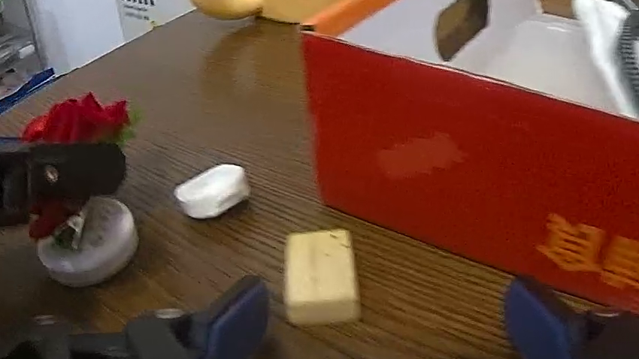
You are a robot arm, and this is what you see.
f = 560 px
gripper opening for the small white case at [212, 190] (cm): 3
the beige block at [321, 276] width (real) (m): 0.02
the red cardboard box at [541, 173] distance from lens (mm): 153
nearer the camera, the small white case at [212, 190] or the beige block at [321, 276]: beige block
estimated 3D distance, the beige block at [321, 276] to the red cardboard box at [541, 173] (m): 0.07
